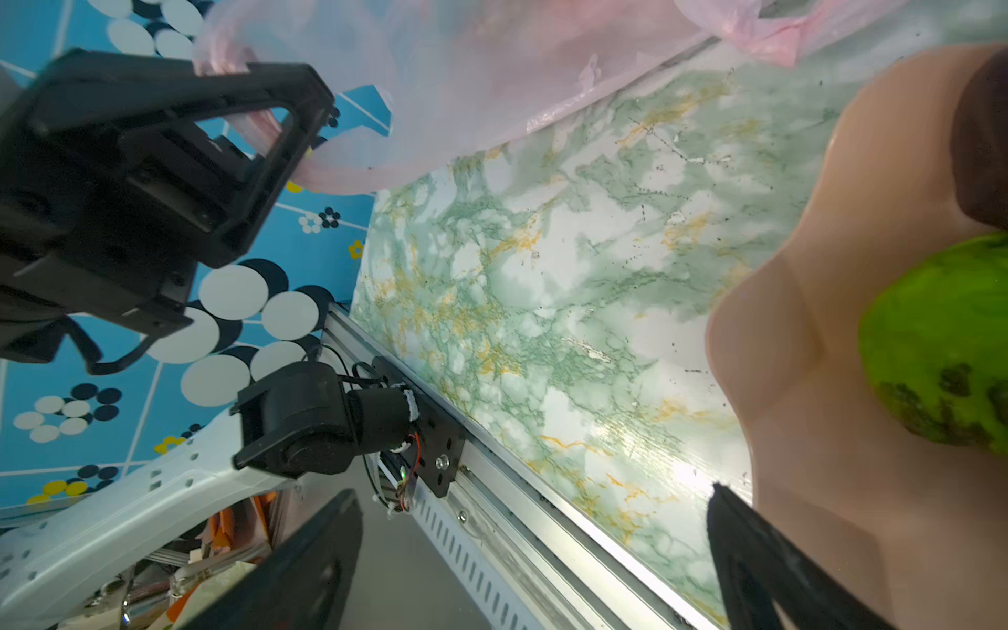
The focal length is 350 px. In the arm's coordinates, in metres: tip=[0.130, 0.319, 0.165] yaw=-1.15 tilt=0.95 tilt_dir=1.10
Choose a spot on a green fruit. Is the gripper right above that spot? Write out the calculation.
Green fruit: at (932, 333)
Going straight down, the gripper lands at: (701, 442)
Error right in the image ~ 0.089 m
Error up in the image ~ 0.043 m
Image right, in the arm's axes = (cos(yaw), sin(yaw)) = (cos(-1.15), sin(-1.15)) = (0.408, -0.913)
Image up, in the arm's axes = (-sin(yaw), cos(yaw)) = (0.913, 0.408)
Move = error right * image right + error up * image up = 0.089 * (0.408, -0.913) + 0.043 * (0.913, 0.408) = (0.076, -0.064) m
Target = tip + move = (0.130, 0.319) + (0.076, -0.064) = (0.206, 0.255) m
Length of the move = sqrt(0.076**2 + (-0.064)**2) = 0.099 m
Lined up (within 0.02 m)? 0.099 >= 0.02, so no
